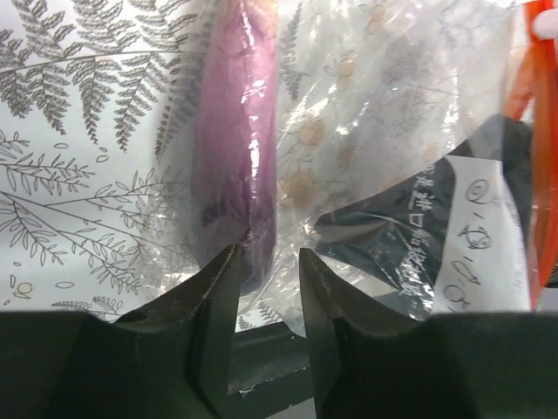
From where the picture was taken, the spot at (46, 111) is about 13.7 centimeters away.
Seen from the camera, the spot at (58, 144) lies at a depth of 14.5 centimeters.
From the camera's viewpoint, the farther of the spot at (100, 180) and the spot at (437, 114) is the spot at (437, 114).
Of the spot at (109, 89) and the spot at (117, 284), the one in front from the camera's view is the spot at (109, 89).
The distance between the camera and the spot at (225, 181) comes out to 15.5 centimeters.
The actual distance between the spot at (46, 111) and the spot at (109, 89) is close to 2.6 centimeters.
Going straight from the spot at (100, 180) to the spot at (225, 181) covers 6.0 centimeters.
